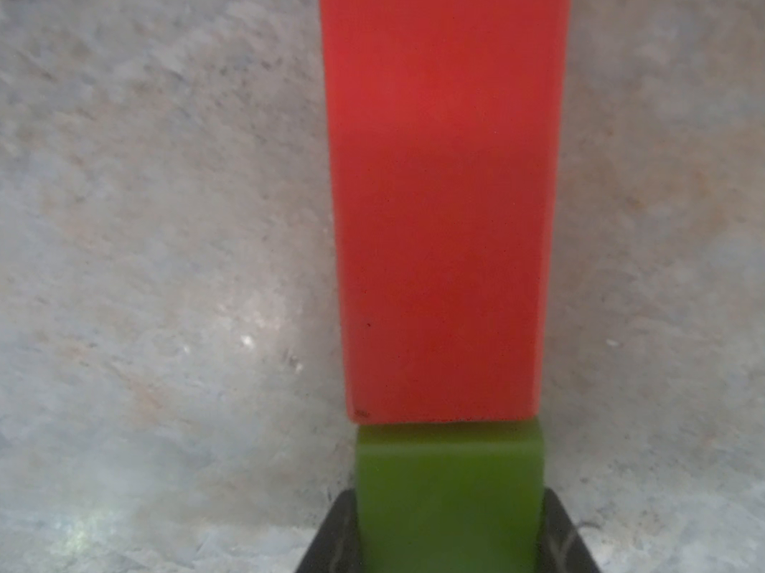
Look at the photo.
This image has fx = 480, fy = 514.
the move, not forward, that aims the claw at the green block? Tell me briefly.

The move is 0 millimetres left and 20 millimetres up.

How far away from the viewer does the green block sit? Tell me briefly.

The camera is 77 millimetres from the green block.

